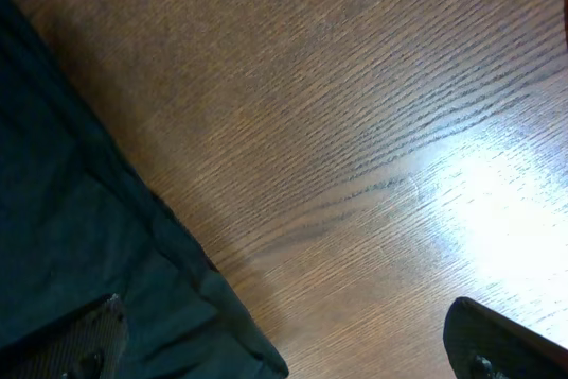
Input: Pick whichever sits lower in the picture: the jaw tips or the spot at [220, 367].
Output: the spot at [220, 367]
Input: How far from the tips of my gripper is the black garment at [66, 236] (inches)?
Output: 5.9 in
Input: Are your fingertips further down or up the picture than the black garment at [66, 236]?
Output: down
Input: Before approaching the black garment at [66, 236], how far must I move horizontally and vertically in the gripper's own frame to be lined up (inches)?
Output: left 4.7 in and down 1.2 in
